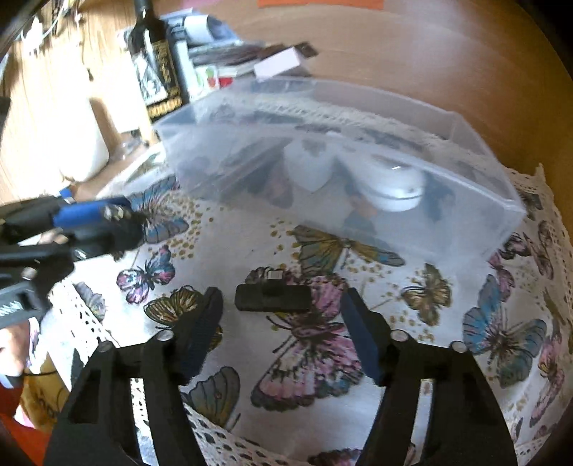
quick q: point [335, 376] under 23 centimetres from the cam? yes
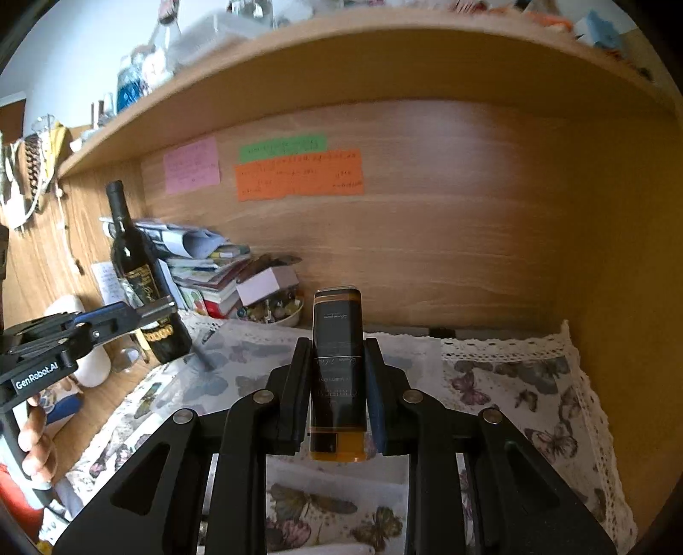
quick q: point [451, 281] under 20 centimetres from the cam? no
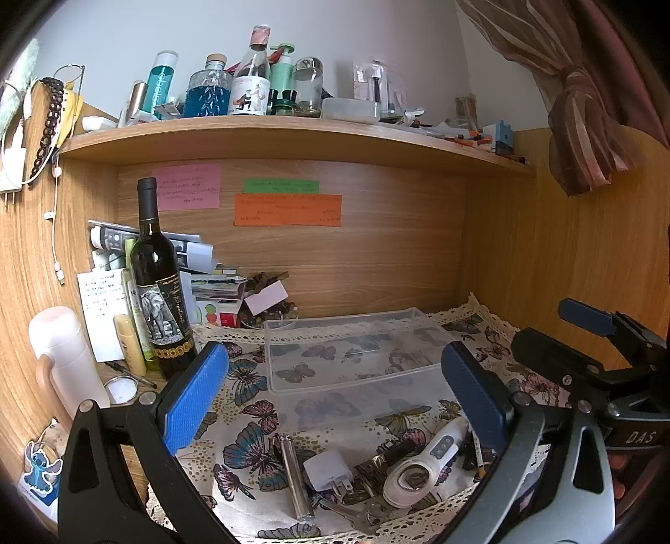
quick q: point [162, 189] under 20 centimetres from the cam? no
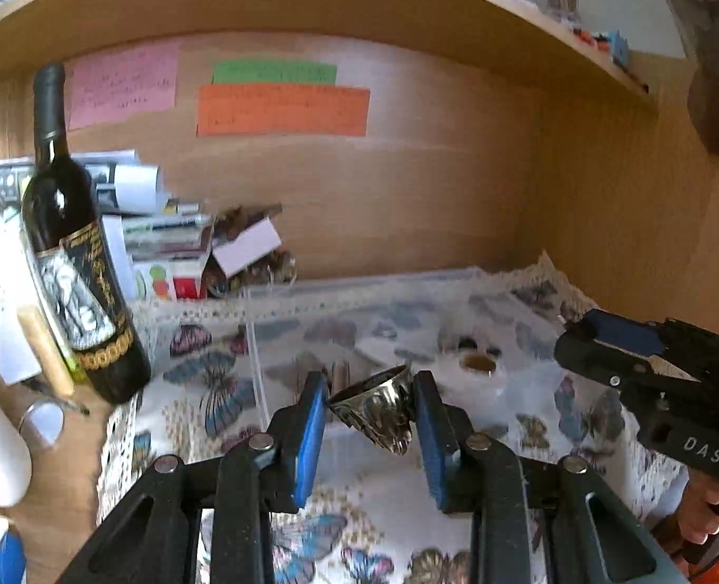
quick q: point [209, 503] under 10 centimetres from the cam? yes
